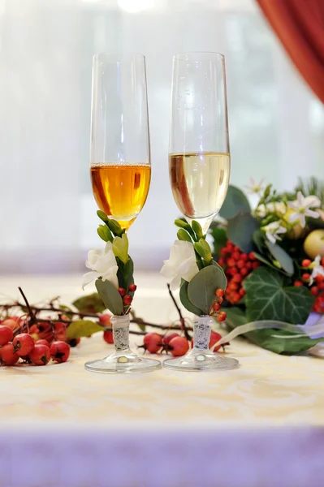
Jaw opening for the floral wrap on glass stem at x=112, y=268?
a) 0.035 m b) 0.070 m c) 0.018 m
a) 0.035 m
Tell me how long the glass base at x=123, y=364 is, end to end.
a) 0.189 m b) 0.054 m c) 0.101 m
b) 0.054 m
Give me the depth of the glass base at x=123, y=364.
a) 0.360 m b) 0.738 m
b) 0.738 m
